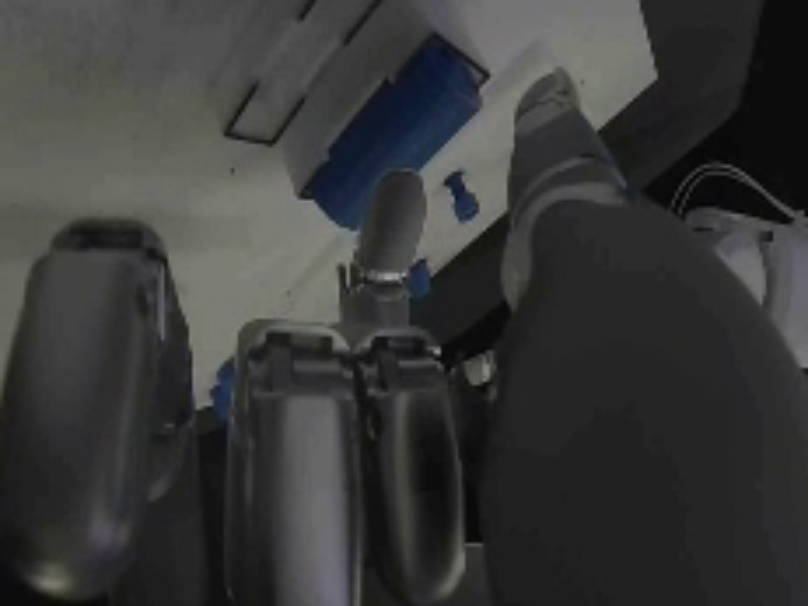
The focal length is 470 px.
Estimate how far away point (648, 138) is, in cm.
46.3
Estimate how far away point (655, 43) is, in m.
0.281
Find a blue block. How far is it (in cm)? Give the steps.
Position in the image: (397, 127)
Endpoints: (364, 109), (426, 166)
Size in pixels = sqrt((426 - 364)**2 + (166 - 109)**2) = 84 px
Physical size ~ 2.6 cm
Depth = focal length * physical size / size in pixels = 470 * 2.6 / 84 = 14.5 cm
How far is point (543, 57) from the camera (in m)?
0.215
